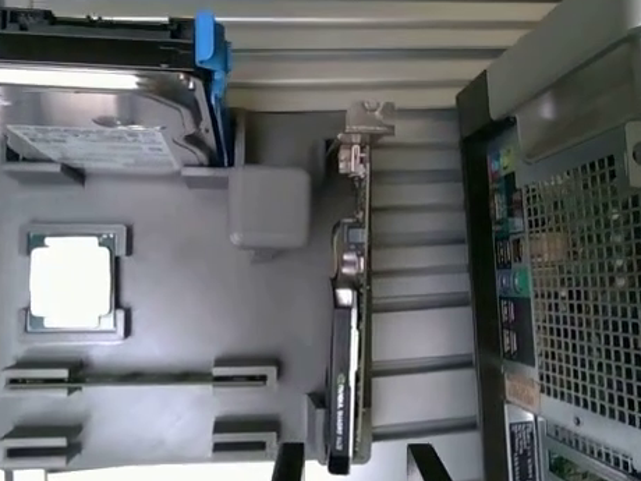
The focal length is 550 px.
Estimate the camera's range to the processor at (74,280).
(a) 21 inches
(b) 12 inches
(b)

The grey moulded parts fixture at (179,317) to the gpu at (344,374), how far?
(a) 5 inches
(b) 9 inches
(a)

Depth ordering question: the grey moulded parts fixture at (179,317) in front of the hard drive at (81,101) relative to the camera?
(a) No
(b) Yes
(a)

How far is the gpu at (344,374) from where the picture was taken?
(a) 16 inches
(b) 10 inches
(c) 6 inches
(b)

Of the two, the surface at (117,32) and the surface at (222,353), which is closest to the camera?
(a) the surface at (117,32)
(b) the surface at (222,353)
(a)

